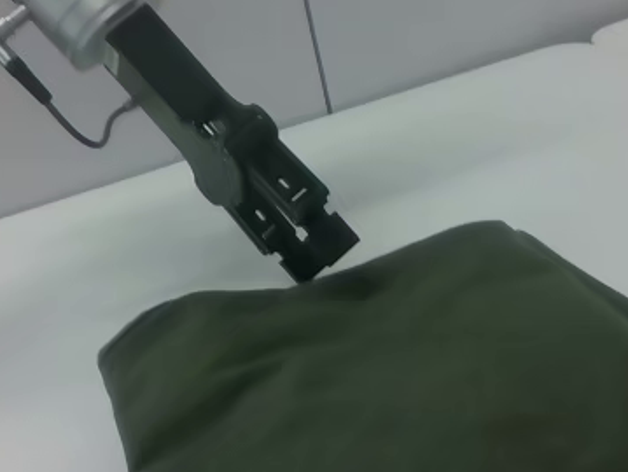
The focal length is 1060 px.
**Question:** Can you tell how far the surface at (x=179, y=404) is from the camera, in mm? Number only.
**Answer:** 472

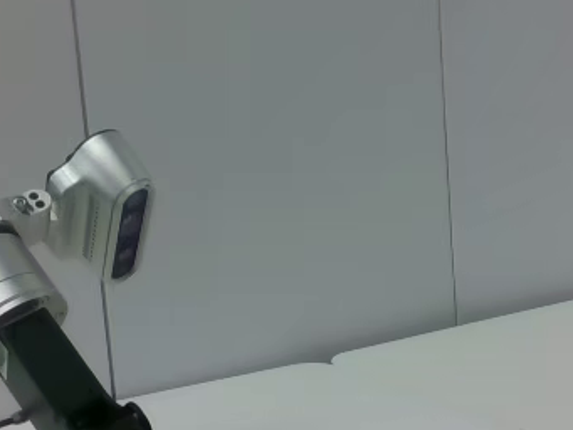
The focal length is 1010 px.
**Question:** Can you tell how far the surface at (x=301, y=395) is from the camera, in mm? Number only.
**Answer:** 875

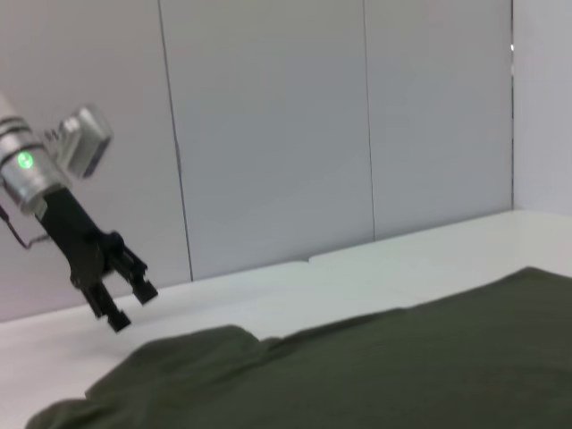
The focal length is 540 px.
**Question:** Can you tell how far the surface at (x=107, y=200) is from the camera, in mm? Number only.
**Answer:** 839

